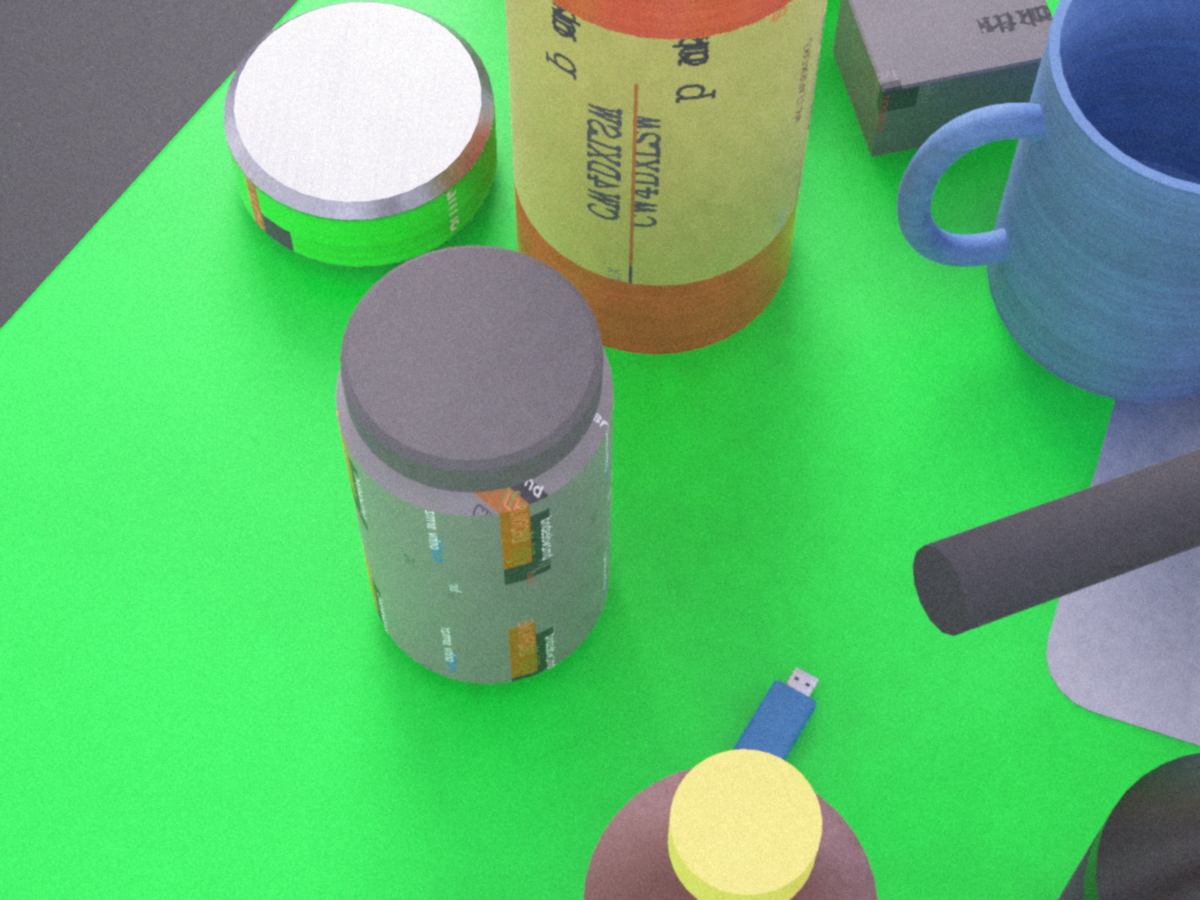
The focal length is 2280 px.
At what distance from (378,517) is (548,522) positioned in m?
0.044

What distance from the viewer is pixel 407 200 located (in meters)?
0.698

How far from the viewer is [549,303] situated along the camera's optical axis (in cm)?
56.3

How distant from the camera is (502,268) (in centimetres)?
56.8

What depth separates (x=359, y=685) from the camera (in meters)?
0.657

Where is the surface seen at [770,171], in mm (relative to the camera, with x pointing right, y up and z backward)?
(48, 79, -645)

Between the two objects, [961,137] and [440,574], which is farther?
[961,137]

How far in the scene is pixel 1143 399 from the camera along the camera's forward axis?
70.1 centimetres

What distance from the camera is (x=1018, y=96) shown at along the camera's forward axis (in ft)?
2.414

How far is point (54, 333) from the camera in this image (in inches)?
28.07

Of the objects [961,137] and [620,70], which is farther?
[961,137]

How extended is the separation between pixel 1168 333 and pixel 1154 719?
0.368 feet

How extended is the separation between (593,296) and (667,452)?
5.2 centimetres

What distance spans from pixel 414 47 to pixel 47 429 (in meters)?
0.166

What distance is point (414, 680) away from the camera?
65.8 centimetres

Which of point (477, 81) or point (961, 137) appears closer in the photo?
point (961, 137)

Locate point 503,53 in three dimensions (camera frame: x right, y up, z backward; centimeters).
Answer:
(-3.2, 13.3, -76.6)
